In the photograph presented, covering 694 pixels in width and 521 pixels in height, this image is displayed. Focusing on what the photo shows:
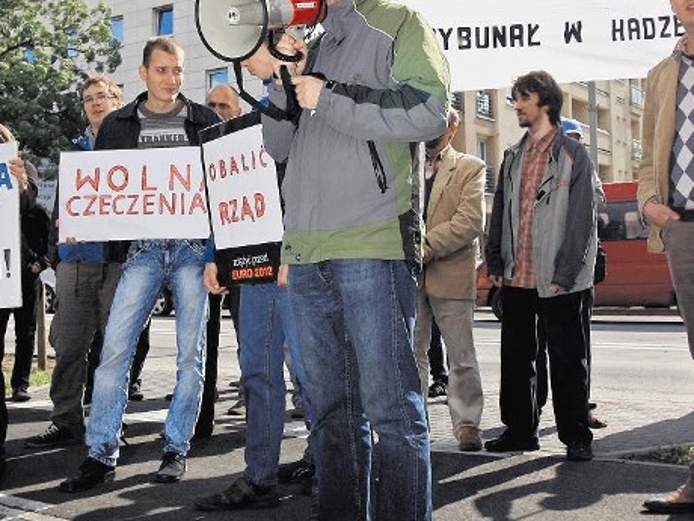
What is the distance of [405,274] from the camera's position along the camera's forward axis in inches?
126

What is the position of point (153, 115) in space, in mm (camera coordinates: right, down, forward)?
(-1087, -812, 5406)

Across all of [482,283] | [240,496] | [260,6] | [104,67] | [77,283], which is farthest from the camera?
[104,67]

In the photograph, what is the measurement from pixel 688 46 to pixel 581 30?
141 cm

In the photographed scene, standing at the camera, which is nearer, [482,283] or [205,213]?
[205,213]

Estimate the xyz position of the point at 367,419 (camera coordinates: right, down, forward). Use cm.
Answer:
(7, 56, 342)

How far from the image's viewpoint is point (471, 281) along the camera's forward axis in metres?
5.79

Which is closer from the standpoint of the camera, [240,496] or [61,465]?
[240,496]

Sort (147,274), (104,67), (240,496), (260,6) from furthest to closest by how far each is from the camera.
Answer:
(104,67) > (147,274) > (240,496) > (260,6)

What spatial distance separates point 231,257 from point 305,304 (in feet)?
4.59

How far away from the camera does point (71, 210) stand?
17.7 feet

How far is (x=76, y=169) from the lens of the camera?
5.43 meters

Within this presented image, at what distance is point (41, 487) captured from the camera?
4833 millimetres

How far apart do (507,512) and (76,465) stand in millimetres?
2483

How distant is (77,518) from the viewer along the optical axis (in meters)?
4.20

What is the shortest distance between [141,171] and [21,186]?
0.64 metres

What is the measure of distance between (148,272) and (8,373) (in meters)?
5.50

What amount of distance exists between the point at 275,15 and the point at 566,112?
1714 inches

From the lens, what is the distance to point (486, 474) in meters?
4.85

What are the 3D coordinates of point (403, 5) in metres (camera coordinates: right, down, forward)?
(0.19, -0.85, 3.24)

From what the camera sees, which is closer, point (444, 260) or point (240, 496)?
point (240, 496)

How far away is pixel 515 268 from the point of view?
5618 millimetres

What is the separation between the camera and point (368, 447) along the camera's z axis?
3.44 metres
